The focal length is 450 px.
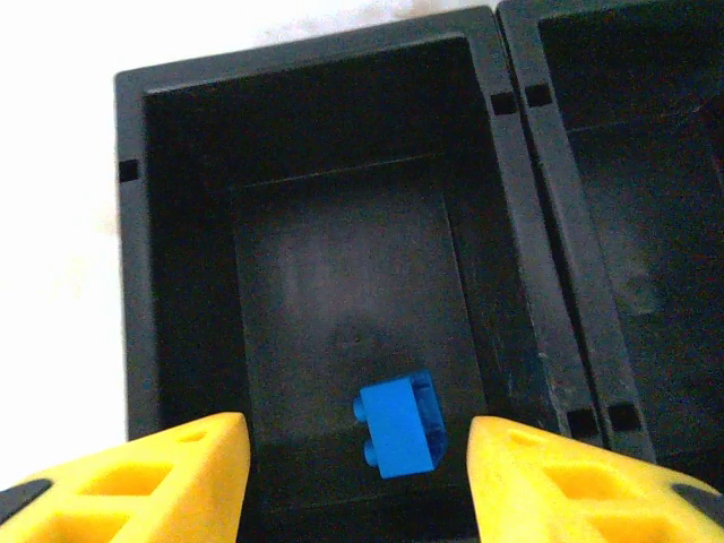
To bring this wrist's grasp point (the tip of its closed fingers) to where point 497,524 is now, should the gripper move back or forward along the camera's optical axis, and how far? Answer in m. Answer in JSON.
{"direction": "back", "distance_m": 0.017}

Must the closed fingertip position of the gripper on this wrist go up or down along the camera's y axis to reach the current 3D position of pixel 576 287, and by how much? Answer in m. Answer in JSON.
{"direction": "up", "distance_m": 0.031}

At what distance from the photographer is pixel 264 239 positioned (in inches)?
8.08

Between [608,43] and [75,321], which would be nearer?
[608,43]

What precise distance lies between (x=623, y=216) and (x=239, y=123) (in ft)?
0.544

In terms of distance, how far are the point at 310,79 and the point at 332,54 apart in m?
0.011

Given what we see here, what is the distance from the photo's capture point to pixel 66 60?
236mm

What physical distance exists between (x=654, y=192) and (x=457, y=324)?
4.17 inches

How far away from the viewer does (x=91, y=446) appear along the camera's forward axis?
195 mm

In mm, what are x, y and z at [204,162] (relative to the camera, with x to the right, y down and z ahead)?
(-60, -45, 177)

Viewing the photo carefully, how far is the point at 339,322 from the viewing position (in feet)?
0.639

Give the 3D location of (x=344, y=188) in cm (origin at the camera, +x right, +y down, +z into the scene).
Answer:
(-0.5, -4.0, 20.7)

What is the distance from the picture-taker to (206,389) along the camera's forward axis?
0.149 metres

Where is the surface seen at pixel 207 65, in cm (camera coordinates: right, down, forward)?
(-4.6, -6.6, 13.8)

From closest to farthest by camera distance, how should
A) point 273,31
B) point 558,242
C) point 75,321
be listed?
point 558,242
point 75,321
point 273,31

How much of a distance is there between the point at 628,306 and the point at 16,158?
0.989 ft

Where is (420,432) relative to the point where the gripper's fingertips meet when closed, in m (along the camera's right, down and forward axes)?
(0.022, 0.020, 0.059)

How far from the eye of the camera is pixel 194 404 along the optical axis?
13.9 centimetres

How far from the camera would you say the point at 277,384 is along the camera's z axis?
19.1cm

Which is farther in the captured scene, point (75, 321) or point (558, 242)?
point (75, 321)

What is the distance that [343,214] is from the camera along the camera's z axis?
20.5 cm

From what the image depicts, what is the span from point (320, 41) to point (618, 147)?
0.145m

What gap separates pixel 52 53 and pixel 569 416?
11.63 inches

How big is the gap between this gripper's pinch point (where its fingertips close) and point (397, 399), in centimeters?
6.6

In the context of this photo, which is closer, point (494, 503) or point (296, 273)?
point (494, 503)

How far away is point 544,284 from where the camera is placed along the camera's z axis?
0.117 meters

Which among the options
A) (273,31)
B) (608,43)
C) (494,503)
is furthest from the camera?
(273,31)
